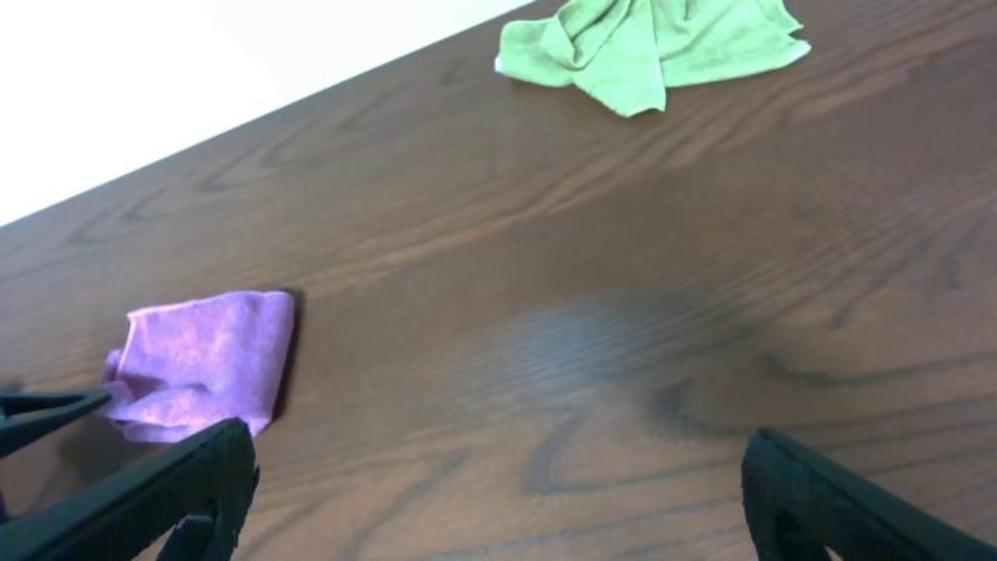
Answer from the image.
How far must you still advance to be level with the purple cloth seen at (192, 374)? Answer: 272 mm
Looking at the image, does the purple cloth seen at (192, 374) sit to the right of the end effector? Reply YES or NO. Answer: NO
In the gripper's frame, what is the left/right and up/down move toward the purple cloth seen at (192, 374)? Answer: 252 mm to the left, 175 mm down
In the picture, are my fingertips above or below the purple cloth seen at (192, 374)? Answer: below
